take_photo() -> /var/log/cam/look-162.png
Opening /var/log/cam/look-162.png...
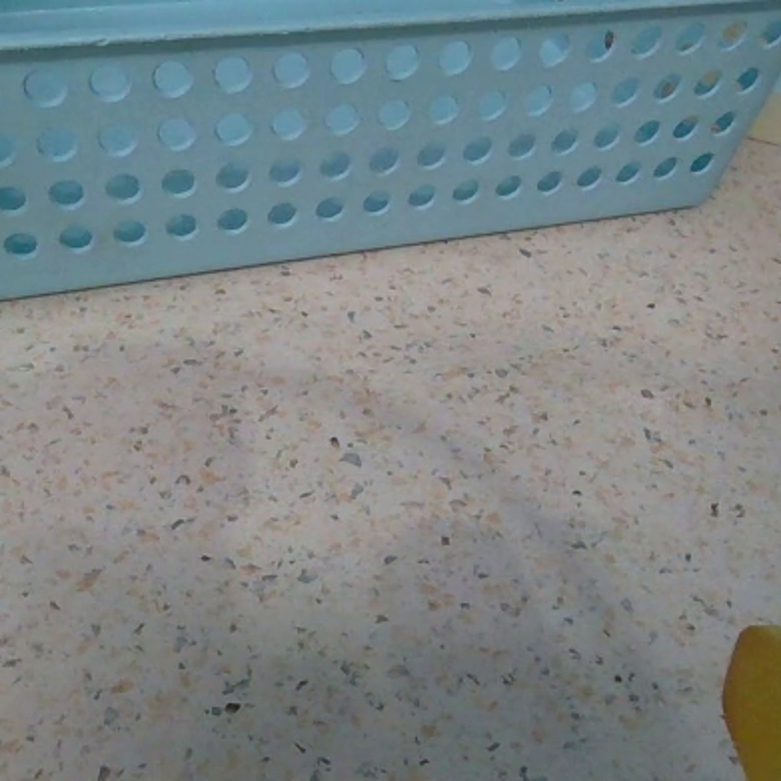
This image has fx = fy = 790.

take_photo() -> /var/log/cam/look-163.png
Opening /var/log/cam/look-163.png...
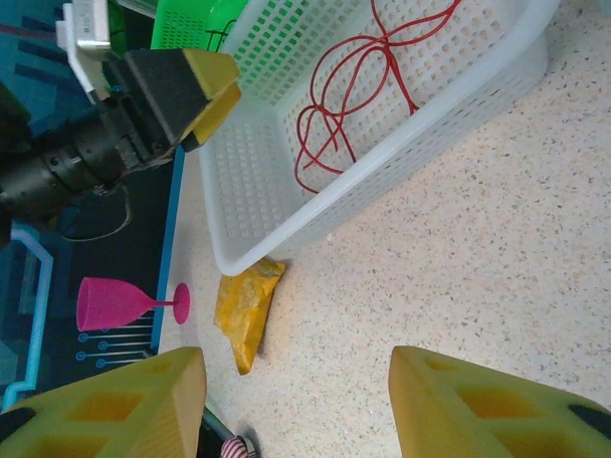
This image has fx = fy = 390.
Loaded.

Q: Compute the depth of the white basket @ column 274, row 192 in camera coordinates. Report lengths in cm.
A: 46.4 cm
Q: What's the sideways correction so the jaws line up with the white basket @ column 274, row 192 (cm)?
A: 2.2 cm to the left
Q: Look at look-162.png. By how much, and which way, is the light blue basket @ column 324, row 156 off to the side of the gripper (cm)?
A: 0.3 cm to the left
